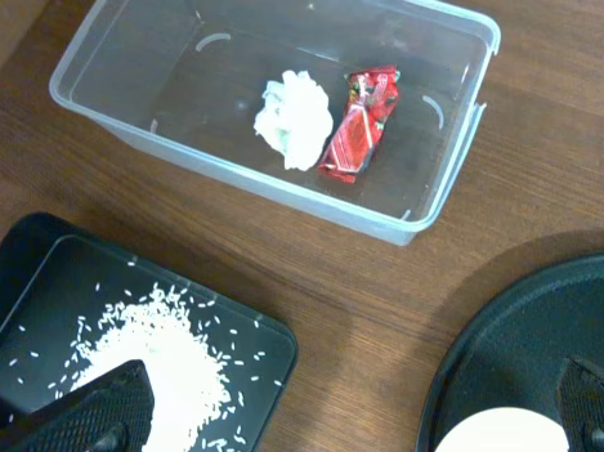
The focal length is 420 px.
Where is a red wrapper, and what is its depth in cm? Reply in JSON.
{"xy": [359, 122], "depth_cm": 37.2}
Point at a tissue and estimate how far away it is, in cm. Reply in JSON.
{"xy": [292, 116], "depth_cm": 37.3}
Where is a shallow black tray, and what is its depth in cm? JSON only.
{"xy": [22, 283], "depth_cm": 37.2}
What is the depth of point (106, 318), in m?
0.364
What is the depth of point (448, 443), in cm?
28.8
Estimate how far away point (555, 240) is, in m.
0.376
